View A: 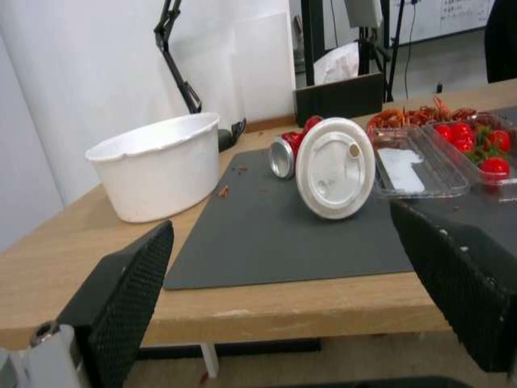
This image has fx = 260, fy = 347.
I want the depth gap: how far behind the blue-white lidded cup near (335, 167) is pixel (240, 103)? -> 511 millimetres
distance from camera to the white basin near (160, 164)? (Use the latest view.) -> 381 millimetres
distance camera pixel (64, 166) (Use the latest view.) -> 989 millimetres
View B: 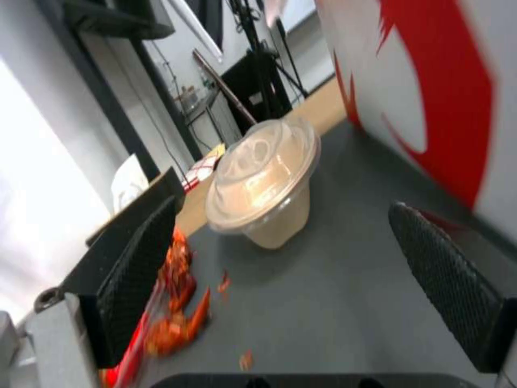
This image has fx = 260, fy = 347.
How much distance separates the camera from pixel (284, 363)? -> 207 millimetres
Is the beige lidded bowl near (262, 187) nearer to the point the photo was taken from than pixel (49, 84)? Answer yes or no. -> Yes
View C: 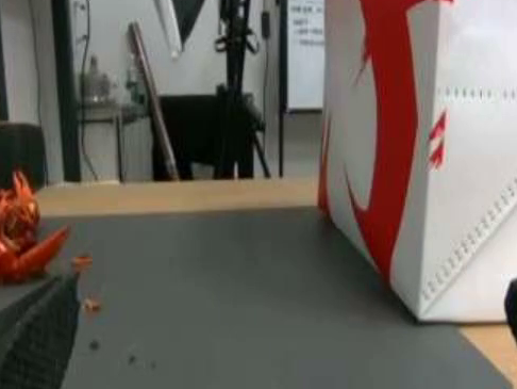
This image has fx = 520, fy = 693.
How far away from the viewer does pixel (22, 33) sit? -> 1168 millimetres
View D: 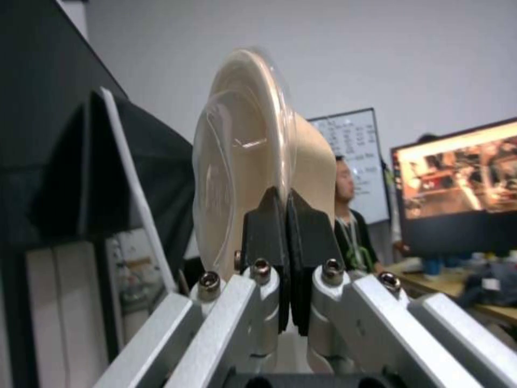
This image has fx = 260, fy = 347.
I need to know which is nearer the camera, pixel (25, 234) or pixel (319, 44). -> Pixel (25, 234)
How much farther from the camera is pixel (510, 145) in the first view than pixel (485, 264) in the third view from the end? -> 272 millimetres
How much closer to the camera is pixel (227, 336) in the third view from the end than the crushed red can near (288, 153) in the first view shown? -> 167 millimetres
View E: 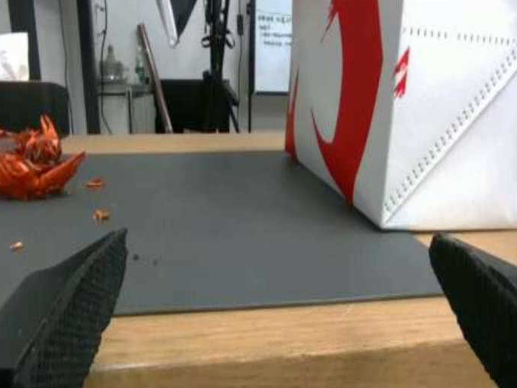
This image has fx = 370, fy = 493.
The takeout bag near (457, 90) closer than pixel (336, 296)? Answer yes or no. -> No
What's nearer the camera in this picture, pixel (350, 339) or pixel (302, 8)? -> Pixel (350, 339)
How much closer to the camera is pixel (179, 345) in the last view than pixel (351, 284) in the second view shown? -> 102 millimetres
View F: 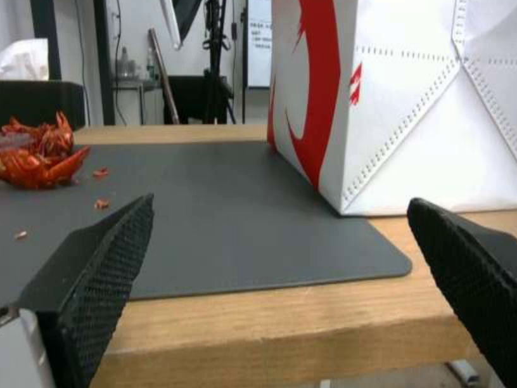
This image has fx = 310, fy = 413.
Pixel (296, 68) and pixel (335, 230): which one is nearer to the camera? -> Pixel (335, 230)
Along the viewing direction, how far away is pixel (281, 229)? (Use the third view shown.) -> 491 millimetres
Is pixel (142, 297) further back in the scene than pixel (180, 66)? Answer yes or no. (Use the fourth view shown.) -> No
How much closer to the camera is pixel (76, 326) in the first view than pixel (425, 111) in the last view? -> 151 millimetres
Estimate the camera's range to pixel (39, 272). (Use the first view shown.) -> 364 millimetres
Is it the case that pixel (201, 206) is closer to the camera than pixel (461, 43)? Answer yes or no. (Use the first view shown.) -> Yes
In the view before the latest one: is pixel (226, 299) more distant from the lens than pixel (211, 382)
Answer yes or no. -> Yes
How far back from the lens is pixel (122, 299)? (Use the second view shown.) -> 79 millimetres
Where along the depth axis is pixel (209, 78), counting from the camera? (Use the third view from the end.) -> 2666 millimetres
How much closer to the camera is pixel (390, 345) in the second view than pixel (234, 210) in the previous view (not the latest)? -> 98 millimetres
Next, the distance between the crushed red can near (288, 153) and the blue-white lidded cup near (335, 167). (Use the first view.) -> 133 millimetres
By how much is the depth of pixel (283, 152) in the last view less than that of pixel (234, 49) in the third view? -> 1776 millimetres
